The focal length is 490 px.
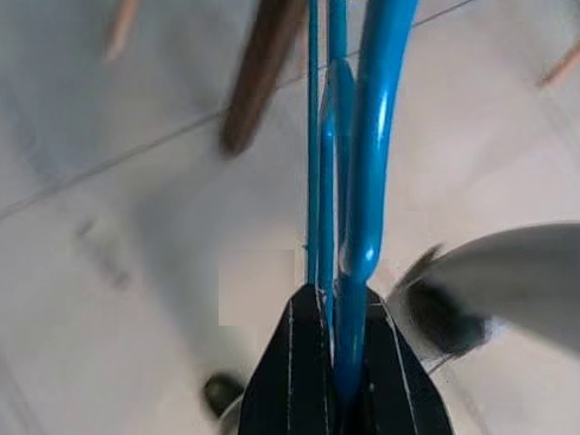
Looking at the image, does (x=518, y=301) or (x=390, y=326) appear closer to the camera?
(x=390, y=326)

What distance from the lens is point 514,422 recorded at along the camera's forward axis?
0.834 meters

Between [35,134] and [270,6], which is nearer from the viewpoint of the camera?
[270,6]

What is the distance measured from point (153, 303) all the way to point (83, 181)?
0.221 metres

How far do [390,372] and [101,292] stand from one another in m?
0.705

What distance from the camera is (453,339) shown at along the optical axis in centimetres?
38.9

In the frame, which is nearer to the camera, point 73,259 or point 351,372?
point 351,372

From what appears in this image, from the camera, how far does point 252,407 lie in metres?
0.070

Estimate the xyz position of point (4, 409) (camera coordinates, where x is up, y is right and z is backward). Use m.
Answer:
(-0.253, -0.376, -0.642)

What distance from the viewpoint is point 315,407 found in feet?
0.224

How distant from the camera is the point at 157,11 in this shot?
0.854 meters

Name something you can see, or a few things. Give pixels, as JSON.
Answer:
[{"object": "blue wire", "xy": [372, 147]}]

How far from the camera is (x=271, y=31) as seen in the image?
0.541 meters

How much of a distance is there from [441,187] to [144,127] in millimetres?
540

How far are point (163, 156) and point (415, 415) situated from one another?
2.561 ft

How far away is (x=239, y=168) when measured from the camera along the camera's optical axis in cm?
83.0

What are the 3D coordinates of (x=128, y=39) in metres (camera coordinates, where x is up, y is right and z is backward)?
(0.301, -0.272, -0.837)

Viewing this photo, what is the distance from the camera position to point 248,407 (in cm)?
7.0
